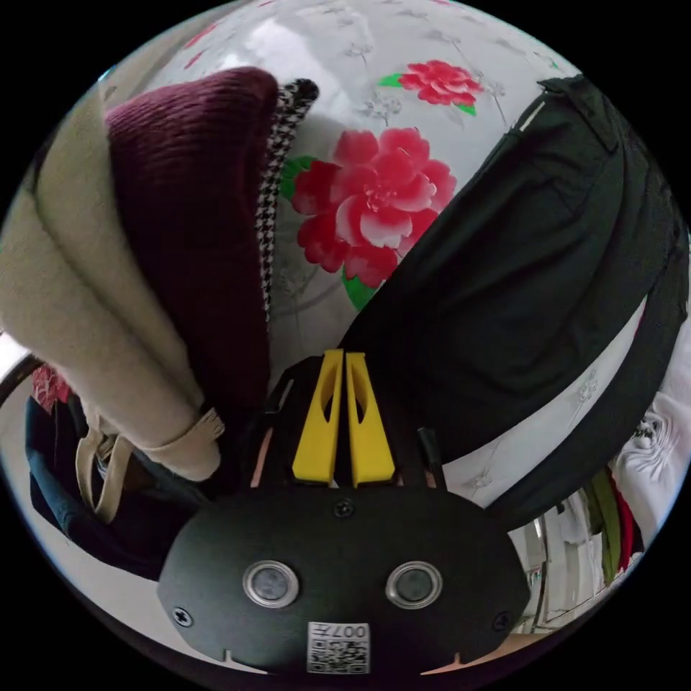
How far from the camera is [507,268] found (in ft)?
0.38

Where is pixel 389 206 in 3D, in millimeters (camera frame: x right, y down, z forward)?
(32, -112, 131)

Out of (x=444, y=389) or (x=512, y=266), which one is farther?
(x=444, y=389)

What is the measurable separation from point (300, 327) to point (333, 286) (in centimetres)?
5.4

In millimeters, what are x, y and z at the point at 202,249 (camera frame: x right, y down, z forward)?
(-74, -52, 79)

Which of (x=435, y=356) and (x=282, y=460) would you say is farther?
(x=435, y=356)

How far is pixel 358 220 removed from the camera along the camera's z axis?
0.470ft

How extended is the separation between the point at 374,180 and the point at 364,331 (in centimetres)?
12.8

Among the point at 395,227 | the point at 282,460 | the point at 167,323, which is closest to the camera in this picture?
the point at 282,460

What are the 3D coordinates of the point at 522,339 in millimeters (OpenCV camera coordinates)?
(143, -10, 129)

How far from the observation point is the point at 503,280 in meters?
0.12

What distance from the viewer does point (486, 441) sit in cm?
16.6

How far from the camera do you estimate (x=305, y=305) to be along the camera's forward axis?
188 mm

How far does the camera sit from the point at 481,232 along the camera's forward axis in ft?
0.38

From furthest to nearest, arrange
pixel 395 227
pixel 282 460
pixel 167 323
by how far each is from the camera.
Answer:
pixel 395 227 > pixel 167 323 > pixel 282 460

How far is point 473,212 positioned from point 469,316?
0.264ft

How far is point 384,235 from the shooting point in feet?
0.47

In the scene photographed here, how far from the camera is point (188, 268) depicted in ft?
0.27

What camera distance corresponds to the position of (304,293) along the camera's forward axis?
18.4cm

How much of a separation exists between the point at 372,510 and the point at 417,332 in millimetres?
140

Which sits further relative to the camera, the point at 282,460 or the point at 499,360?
the point at 499,360

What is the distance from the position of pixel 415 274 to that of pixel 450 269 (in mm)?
28
